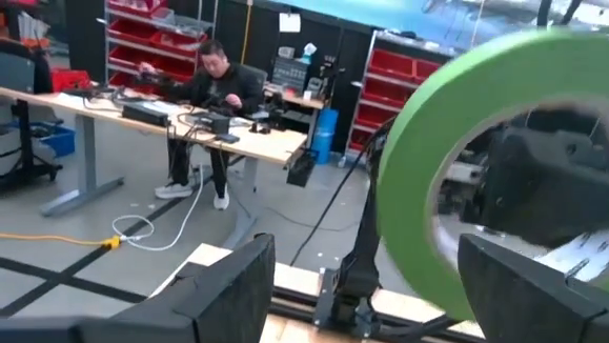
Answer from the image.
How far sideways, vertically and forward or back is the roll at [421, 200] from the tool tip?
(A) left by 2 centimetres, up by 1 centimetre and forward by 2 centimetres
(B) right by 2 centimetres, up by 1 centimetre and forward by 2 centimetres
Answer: (B)
